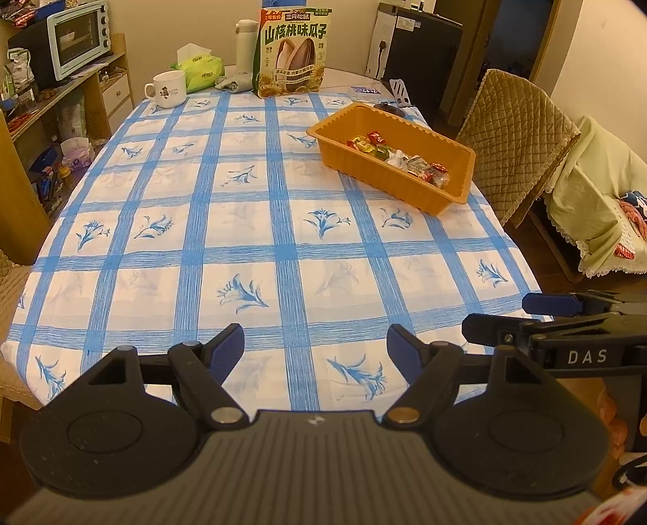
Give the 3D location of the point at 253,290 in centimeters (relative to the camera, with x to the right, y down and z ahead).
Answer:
(-7.2, 4.0, 34.3)

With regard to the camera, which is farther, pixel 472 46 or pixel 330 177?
pixel 472 46

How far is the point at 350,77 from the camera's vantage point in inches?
35.75

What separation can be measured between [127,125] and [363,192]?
574 millimetres

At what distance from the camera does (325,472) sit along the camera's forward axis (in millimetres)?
44

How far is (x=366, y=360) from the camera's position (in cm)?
30.5

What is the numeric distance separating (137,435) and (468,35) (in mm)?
3201

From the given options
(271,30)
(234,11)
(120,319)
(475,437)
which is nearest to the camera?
(475,437)

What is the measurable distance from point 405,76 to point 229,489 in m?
1.333

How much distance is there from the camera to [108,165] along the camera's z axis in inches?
18.51

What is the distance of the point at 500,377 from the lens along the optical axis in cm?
6.7

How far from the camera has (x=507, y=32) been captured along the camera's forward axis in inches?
102.87

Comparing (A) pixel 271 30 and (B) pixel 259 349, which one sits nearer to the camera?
(B) pixel 259 349

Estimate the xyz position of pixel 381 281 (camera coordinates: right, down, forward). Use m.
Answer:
(0.081, 0.032, 0.373)

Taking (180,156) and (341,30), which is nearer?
(180,156)

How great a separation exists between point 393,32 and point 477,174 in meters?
0.642

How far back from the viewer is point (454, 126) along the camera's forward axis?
9.032 ft

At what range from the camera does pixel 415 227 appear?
17.59 inches

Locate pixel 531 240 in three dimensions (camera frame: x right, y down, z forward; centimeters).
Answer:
(144.7, -10.1, 165.8)

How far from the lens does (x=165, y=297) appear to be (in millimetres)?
320

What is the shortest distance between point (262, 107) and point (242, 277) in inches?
19.48

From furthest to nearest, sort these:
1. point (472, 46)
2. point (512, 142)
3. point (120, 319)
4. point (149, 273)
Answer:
point (472, 46)
point (512, 142)
point (149, 273)
point (120, 319)

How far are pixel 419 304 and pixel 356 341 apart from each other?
99 mm
